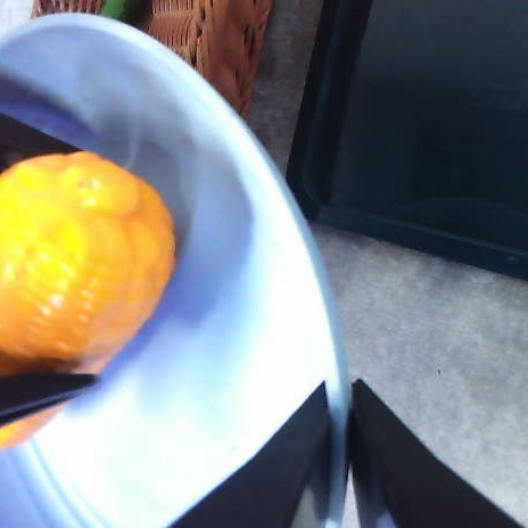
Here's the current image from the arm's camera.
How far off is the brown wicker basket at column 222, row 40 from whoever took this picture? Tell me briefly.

24.5 cm or so.

